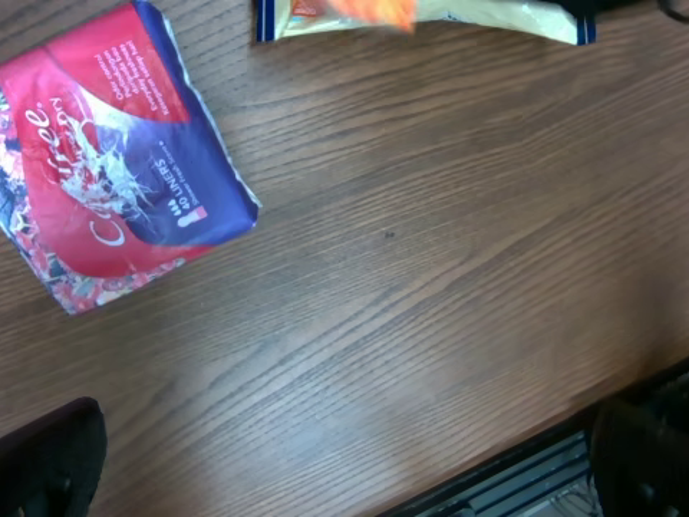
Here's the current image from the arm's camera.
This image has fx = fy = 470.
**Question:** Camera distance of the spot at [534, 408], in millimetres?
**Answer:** approximately 438 millimetres

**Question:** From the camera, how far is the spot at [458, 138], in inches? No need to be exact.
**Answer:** approximately 14 inches

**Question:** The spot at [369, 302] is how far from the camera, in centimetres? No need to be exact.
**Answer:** approximately 36 centimetres

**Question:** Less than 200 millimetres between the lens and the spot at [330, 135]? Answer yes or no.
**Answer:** no

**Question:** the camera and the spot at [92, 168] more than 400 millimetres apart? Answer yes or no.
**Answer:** no

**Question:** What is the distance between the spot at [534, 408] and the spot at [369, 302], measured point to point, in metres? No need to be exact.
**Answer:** approximately 0.21 metres

